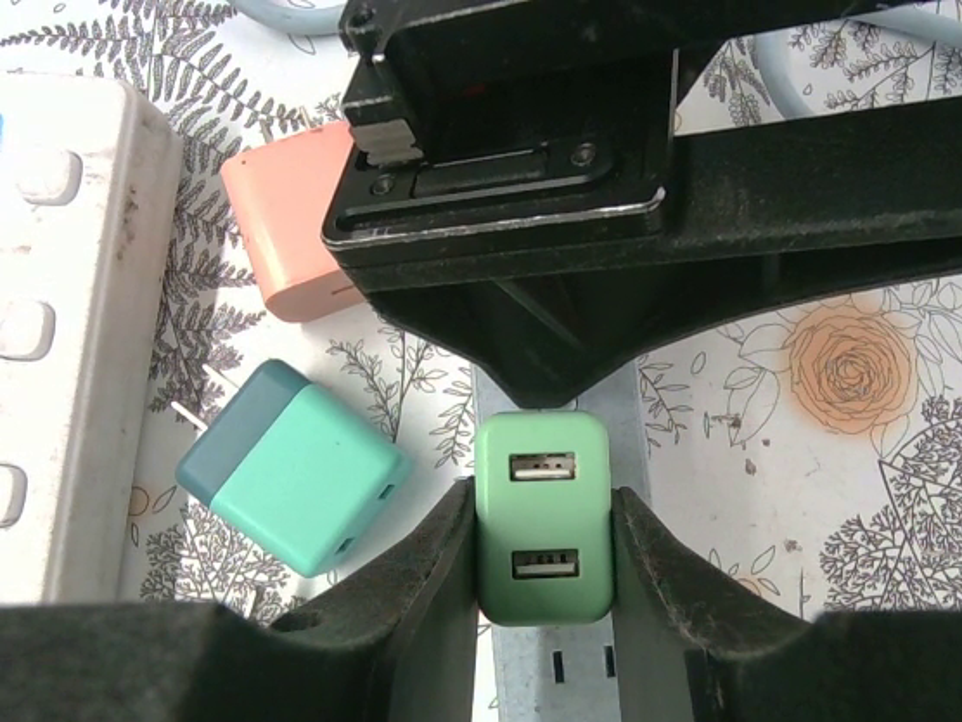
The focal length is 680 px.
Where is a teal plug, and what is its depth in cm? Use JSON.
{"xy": [289, 466], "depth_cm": 17.2}
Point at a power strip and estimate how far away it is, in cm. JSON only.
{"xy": [90, 156], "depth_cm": 17.9}
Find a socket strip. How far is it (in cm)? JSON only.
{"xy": [556, 670], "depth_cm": 16.7}
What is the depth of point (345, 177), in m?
0.102
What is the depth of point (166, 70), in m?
0.216
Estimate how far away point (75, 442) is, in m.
0.170
